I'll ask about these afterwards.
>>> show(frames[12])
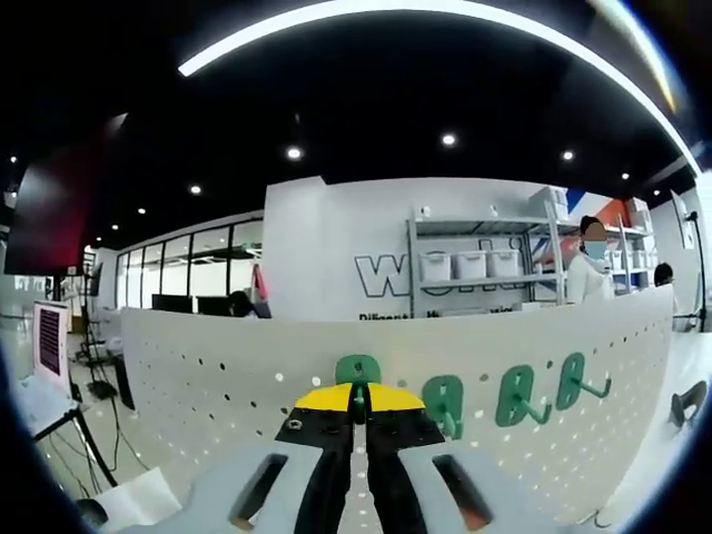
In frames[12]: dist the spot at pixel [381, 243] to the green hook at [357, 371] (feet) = 8.2
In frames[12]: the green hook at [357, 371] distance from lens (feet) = 0.4
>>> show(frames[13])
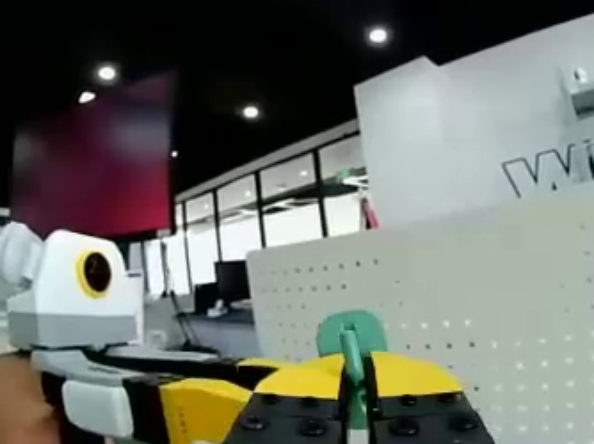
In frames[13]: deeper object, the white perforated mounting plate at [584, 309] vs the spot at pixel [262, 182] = spot at pixel [262, 182]
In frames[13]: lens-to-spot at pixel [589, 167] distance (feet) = 5.1
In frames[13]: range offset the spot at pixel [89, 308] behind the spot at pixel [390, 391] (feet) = 0.3
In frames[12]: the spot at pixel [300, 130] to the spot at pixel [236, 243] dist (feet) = 7.0
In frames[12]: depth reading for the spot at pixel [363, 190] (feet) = 8.8
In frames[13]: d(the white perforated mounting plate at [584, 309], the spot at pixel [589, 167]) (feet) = 6.1
